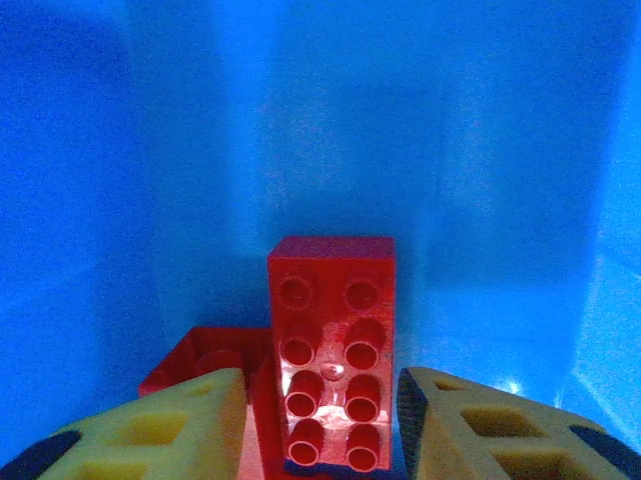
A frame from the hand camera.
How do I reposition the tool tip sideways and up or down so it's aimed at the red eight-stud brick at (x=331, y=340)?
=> right by 0.2 centimetres, then up by 0.6 centimetres
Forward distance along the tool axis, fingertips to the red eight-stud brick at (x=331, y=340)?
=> around 1.0 centimetres
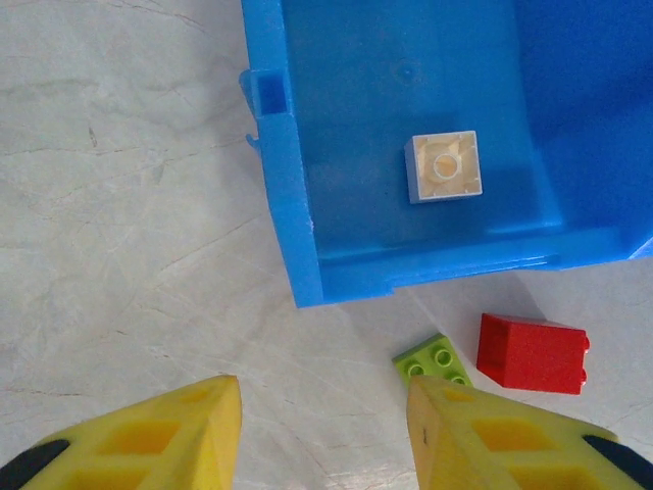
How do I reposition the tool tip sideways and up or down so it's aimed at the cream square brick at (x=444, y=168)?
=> right by 6.0 centimetres, then up by 2.0 centimetres
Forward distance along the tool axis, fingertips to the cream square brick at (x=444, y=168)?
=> around 12.6 centimetres
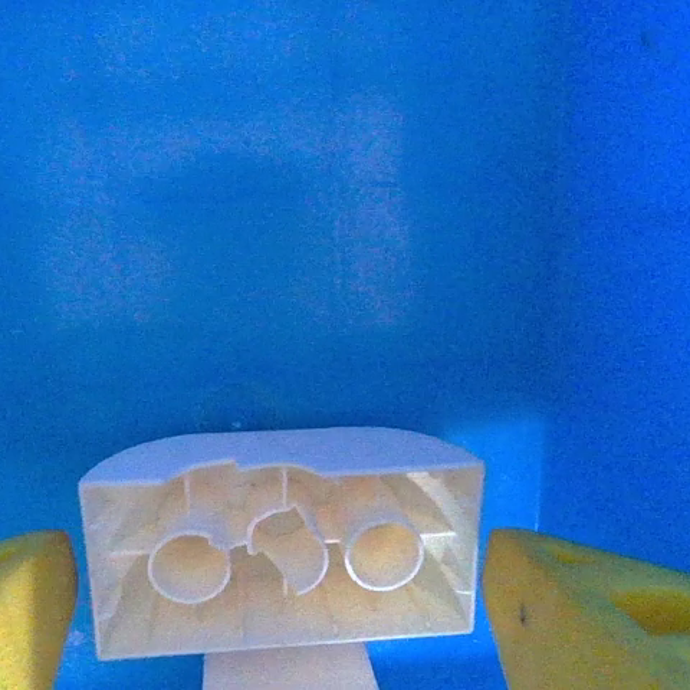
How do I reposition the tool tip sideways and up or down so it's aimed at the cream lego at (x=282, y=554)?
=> right by 0.1 centimetres, then up by 0.1 centimetres
